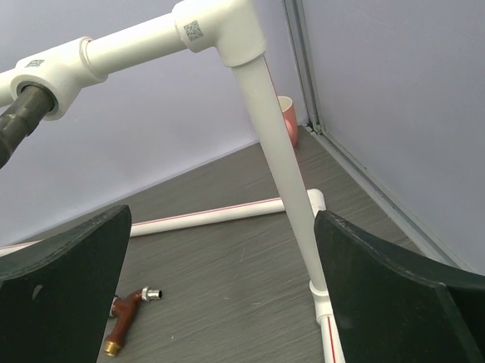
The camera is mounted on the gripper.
- forward reach from the jaw tips to the copper faucet near (x=124, y=308) (centimeters): 8.8
- side offset from the fingertips to the copper faucet near (x=124, y=308) (centimeters; use signs: + is left): +15.8
